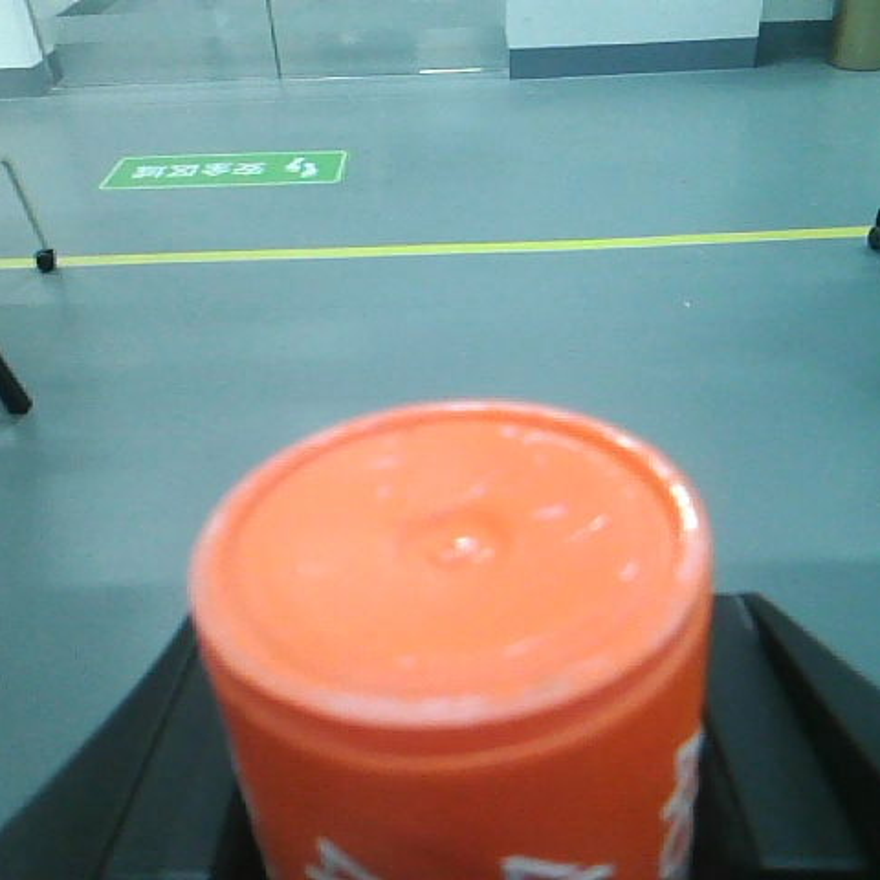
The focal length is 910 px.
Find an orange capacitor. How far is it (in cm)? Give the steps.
Position in the image: (451, 550)
Edge pixels: (198, 640), (708, 640)
Apparent span = 708 - 198 = 510 px
Actual span ≈ 4.2 cm
Distance = focal length × actual span / apparent span = 910 × 4.2 / 510 = 7.5 cm
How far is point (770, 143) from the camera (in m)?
2.82
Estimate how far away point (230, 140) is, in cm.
307.9
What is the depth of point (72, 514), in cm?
159.0
